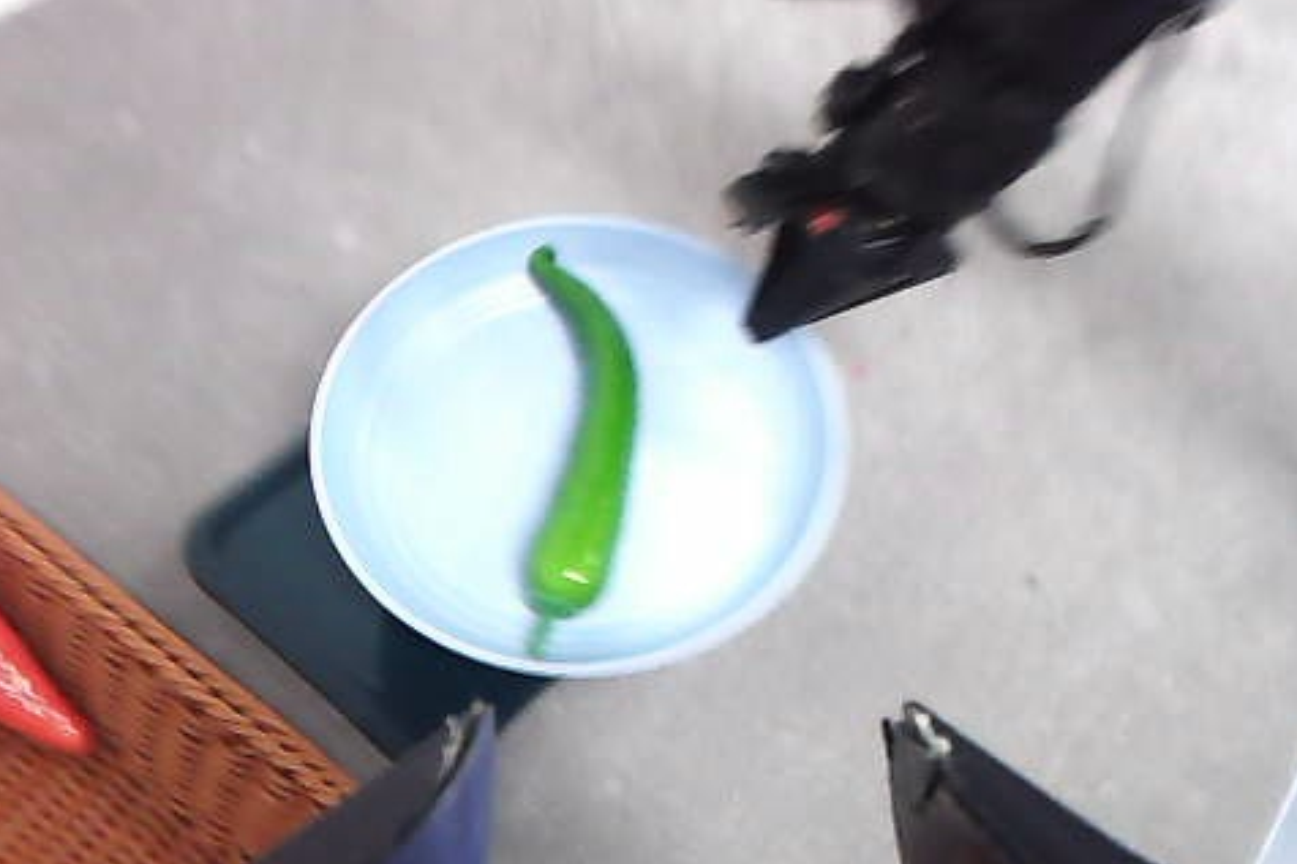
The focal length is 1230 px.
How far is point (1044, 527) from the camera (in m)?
0.559
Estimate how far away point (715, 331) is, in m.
0.476
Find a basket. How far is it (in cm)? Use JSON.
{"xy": [47, 767], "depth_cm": 46.0}
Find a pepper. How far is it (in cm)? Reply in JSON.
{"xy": [592, 429], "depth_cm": 44.8}
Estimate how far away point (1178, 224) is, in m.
0.670
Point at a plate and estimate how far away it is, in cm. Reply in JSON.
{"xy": [731, 470], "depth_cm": 46.1}
